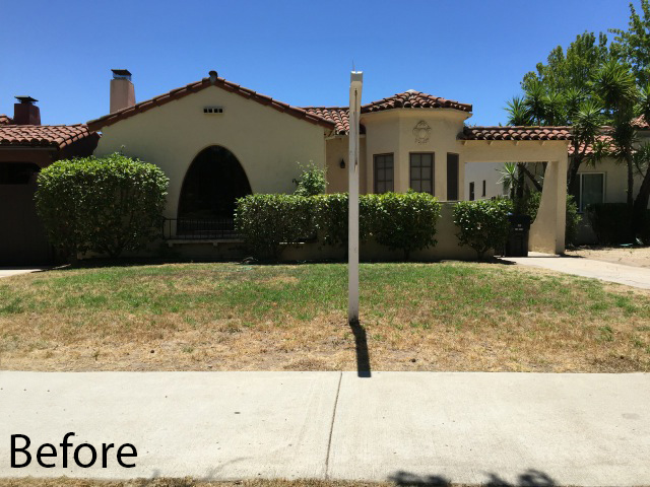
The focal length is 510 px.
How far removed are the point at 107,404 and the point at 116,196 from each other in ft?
31.1

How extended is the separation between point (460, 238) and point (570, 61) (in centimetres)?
2901

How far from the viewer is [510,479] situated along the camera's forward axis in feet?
10.3

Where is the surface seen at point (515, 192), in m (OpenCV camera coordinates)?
(7.67, -2.07, 20.64)

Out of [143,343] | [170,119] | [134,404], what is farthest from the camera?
[170,119]

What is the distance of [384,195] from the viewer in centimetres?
1291

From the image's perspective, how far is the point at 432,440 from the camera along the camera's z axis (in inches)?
143

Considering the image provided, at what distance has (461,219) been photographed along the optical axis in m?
13.1

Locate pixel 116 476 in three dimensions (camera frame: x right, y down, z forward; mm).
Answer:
(-1323, 1478, 3250)

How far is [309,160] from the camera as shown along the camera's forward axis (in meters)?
14.6

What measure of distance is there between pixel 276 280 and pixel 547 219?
10.4 meters

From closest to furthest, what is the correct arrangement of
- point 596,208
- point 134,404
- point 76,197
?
point 134,404
point 76,197
point 596,208

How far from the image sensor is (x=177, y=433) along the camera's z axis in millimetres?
3783

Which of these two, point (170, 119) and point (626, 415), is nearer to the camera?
point (626, 415)

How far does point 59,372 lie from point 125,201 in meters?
8.31

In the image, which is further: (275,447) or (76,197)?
(76,197)

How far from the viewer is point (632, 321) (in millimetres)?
6699

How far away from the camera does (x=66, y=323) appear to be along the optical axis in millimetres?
6727

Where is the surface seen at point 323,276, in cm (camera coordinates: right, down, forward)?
(-3, 63, 976)

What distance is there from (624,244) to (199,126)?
15438 mm

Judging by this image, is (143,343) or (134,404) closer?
(134,404)

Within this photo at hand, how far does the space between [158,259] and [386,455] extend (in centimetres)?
1133

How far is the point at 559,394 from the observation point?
4484 millimetres
